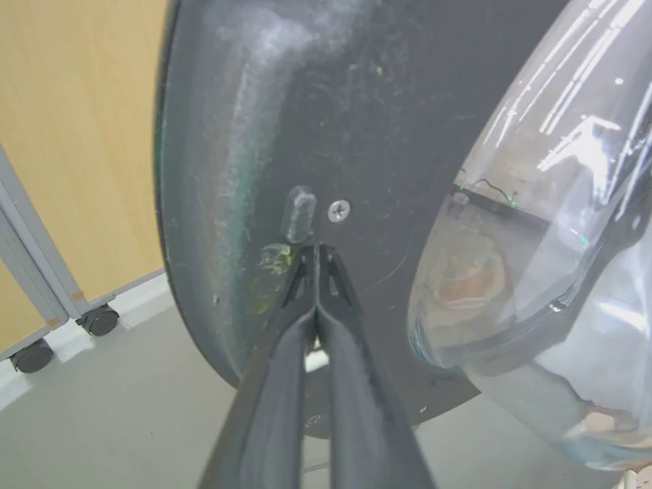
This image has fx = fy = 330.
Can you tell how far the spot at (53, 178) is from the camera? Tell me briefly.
Looks like 59.1 cm.

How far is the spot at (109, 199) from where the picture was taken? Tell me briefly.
Roughly 67.9 cm.

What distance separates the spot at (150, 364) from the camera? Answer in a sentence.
That's 68.8 cm.

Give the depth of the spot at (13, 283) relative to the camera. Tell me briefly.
62.1 cm.

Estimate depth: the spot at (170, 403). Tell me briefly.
Estimated at 60.2 cm.

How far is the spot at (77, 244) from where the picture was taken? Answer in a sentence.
It's about 67.5 cm away.

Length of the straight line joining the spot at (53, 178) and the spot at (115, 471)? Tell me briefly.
Roughly 52.1 cm.

